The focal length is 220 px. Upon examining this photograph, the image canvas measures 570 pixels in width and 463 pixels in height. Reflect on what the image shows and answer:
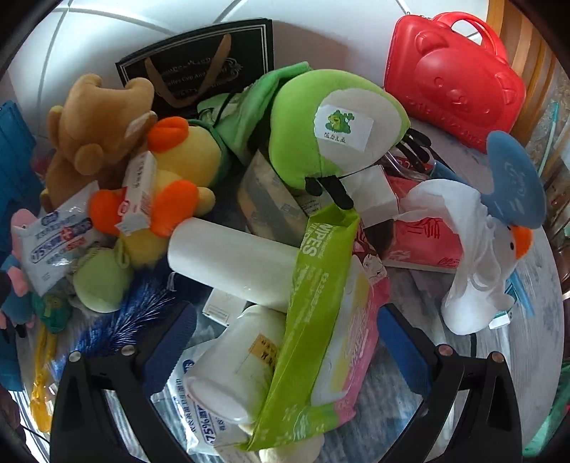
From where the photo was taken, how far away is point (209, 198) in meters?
0.18

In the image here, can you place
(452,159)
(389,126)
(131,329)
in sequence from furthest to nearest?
(452,159), (131,329), (389,126)

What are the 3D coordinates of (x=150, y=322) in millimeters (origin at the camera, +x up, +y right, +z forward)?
(-76, -125, 167)

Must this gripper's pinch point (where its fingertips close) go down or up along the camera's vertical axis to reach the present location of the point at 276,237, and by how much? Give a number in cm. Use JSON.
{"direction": "up", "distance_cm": 4.0}

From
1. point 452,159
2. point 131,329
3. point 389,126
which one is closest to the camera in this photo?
point 389,126

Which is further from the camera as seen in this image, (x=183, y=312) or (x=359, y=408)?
(x=359, y=408)

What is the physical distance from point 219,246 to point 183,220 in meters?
0.04

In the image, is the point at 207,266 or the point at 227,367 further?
the point at 207,266

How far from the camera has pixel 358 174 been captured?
6.26 inches

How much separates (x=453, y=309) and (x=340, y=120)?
181 millimetres

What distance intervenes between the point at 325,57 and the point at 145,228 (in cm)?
51.0

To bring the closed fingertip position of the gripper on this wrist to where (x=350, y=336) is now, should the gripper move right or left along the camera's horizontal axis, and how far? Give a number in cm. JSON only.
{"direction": "right", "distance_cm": 3.6}

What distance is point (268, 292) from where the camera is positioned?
0.13 metres

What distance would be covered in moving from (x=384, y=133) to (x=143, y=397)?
19.3cm

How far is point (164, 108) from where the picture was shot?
0.31 meters

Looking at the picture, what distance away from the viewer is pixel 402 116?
144 mm

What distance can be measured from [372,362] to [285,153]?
19.1 centimetres

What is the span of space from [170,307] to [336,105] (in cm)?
20.8

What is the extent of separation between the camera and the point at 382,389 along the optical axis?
15.1 cm

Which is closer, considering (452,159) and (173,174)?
(173,174)

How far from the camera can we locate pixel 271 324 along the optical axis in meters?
0.12

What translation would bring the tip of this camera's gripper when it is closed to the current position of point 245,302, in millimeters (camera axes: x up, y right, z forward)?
(-11, -31, 36)

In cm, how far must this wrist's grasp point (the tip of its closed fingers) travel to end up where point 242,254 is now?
4.1

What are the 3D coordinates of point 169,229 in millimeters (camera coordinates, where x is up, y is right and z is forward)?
(9, -88, 150)

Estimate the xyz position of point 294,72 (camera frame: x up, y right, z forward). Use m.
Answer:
(0.161, 0.009, 0.164)

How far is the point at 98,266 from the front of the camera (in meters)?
0.14

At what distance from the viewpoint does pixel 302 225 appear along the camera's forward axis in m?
0.17
